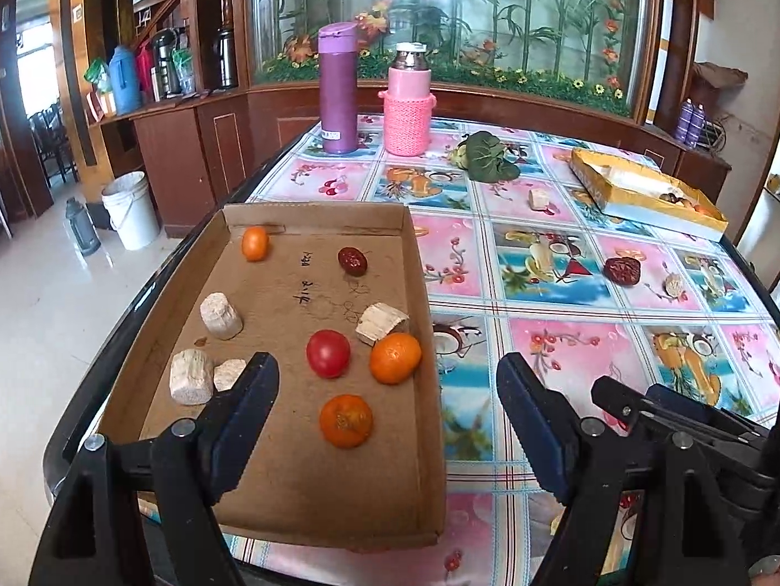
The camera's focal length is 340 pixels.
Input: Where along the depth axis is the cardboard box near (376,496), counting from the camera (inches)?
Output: about 6.4 in
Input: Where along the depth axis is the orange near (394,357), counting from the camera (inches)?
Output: about 8.2 in
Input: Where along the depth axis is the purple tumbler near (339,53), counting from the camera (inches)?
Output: about 17.8 in
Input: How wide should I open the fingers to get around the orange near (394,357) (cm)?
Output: about 3.2 cm
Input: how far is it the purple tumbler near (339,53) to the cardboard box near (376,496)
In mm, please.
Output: about 546 mm
